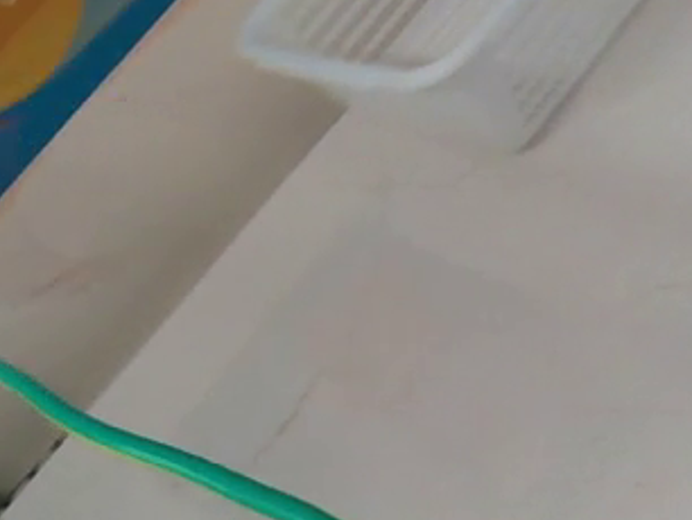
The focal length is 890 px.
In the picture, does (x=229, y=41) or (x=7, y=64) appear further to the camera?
(x=229, y=41)

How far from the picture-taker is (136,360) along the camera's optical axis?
2.271ft

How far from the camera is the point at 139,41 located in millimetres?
718

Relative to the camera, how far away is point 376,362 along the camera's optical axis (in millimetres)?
526

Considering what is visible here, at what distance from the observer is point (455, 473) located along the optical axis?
0.436 metres

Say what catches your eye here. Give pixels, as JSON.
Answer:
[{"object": "green cable", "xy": [204, 480]}]

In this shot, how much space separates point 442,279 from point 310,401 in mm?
109

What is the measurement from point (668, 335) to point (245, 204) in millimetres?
463

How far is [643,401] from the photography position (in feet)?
1.296

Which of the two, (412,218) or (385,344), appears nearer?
(385,344)

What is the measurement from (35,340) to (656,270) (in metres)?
0.505

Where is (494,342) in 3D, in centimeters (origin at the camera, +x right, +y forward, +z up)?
(8.1, 47.6, -4.5)

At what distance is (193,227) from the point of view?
0.778 metres

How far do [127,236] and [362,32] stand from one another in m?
0.249

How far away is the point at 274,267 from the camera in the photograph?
65.5cm

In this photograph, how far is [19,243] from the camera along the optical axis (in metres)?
0.709

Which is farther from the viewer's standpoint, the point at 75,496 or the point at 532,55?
the point at 75,496

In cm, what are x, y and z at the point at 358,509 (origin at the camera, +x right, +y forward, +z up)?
(0.7, 46.2, -13.2)
